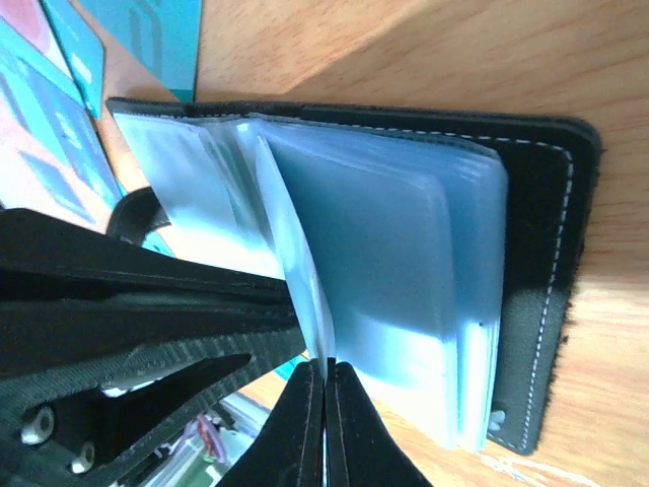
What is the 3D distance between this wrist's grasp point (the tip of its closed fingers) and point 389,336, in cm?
2.2

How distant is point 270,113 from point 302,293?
4.6 centimetres

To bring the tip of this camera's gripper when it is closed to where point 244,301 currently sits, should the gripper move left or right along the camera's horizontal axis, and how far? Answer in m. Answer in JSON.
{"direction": "left", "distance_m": 0.022}

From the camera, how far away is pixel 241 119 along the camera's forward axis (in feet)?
0.333

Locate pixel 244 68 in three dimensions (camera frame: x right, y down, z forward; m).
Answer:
(-0.019, -0.042, 0.098)

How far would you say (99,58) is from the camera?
0.140m

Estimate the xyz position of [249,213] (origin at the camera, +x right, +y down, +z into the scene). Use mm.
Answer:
(-22, -8, 123)

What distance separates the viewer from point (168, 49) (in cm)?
11.1

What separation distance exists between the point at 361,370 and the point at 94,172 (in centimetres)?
19.0

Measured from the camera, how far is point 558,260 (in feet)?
0.235

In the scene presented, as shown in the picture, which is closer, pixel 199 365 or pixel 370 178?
pixel 370 178

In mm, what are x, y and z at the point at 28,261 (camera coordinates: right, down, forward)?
(-66, 5, 89)

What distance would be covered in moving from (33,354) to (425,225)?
0.254 ft

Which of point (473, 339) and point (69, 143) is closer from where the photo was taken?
point (473, 339)

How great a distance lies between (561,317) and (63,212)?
416 millimetres

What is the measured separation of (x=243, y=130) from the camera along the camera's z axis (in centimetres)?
10.0

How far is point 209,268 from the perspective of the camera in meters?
0.106

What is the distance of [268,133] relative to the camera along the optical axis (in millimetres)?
94

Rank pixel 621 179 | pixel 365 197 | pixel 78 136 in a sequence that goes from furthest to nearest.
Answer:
pixel 78 136
pixel 365 197
pixel 621 179

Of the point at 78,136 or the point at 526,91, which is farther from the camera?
the point at 78,136

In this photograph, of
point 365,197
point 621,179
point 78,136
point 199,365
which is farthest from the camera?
point 78,136

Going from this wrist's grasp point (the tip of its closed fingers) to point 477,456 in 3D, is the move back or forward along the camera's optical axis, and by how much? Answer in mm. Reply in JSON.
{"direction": "forward", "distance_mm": 52}

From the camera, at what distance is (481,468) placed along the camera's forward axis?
15.1 cm

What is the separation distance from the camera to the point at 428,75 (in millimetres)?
70

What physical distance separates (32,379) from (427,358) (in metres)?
0.084

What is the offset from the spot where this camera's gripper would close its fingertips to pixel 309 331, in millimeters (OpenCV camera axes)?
(-4, -11, 3)
